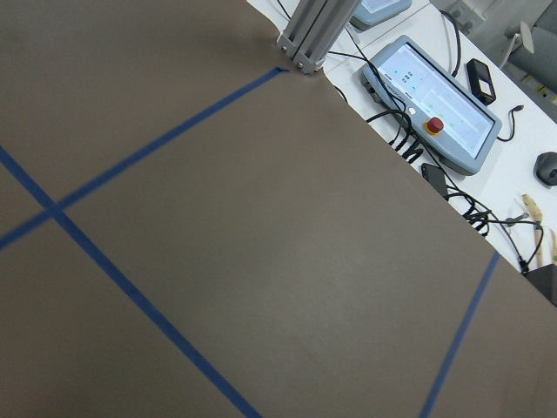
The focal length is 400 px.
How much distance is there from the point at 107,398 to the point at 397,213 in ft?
1.273

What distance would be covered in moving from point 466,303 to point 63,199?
18.66 inches

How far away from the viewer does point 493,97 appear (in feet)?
3.121

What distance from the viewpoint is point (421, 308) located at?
0.478m

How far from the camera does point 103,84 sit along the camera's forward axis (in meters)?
0.436

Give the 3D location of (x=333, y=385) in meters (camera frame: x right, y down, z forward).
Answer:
(0.053, 0.173, 0.393)

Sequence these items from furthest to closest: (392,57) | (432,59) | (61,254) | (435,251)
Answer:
(432,59), (392,57), (435,251), (61,254)

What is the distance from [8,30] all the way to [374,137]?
0.459m

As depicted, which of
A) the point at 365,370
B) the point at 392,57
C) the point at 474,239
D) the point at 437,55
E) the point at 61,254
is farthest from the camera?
the point at 437,55

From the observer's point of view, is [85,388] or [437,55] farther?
[437,55]

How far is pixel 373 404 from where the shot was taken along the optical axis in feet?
1.312

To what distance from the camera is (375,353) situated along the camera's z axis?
0.426 metres

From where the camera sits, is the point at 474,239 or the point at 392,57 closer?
the point at 474,239

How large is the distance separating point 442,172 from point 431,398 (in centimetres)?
43.7

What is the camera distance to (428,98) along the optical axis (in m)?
0.819

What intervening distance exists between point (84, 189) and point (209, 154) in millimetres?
134

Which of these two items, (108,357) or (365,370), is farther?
(365,370)

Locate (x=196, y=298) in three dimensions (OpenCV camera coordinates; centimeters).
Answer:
(-7.8, 8.5, 37.6)

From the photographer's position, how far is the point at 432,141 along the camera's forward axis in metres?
0.757

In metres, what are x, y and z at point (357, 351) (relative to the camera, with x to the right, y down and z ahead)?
(0.081, 0.150, 0.419)

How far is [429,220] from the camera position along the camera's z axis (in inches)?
21.61

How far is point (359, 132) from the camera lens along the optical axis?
57.1 cm

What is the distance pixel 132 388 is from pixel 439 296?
0.363 m
